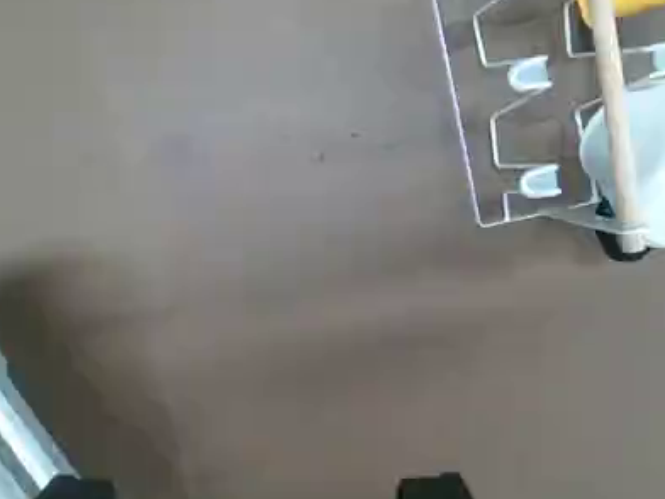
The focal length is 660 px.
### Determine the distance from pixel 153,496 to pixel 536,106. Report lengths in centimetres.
approx. 51.2 cm

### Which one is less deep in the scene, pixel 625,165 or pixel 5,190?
pixel 625,165

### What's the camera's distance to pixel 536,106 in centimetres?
approx. 58.3 cm

